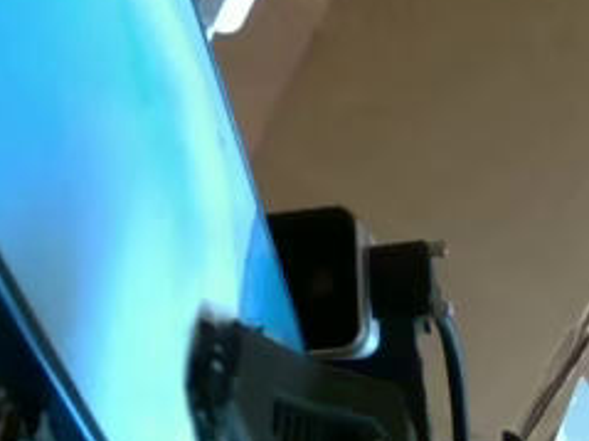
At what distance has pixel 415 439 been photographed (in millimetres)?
202

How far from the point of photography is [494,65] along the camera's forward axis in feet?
2.90

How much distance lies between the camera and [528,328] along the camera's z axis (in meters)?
0.93

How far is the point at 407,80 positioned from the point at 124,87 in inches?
32.45

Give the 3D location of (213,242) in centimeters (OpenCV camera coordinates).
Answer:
(-1.3, 0.4, 13.6)

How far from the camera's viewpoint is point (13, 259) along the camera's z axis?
0.09 metres

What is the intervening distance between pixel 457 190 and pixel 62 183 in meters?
0.85

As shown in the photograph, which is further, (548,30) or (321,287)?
(548,30)

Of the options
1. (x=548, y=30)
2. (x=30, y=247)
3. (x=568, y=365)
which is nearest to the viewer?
(x=30, y=247)

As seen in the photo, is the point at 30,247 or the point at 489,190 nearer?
the point at 30,247

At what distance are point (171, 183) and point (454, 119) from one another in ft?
2.67

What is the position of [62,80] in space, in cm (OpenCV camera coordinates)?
(-2.8, -1.7, 9.8)

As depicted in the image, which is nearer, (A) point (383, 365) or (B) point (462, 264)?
(A) point (383, 365)

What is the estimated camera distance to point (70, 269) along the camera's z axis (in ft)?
0.32

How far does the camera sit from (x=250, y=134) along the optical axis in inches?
34.92

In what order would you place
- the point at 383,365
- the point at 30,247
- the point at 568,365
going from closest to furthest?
the point at 30,247, the point at 383,365, the point at 568,365

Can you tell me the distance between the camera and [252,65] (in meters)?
0.75

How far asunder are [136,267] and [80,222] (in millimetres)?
14

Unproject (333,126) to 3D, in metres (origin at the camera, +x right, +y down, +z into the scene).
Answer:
(0.048, -0.110, 0.938)

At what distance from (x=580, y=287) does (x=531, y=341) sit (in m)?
0.09

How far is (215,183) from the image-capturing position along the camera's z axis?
139mm

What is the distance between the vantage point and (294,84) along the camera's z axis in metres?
0.94

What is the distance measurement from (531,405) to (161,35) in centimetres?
90.8
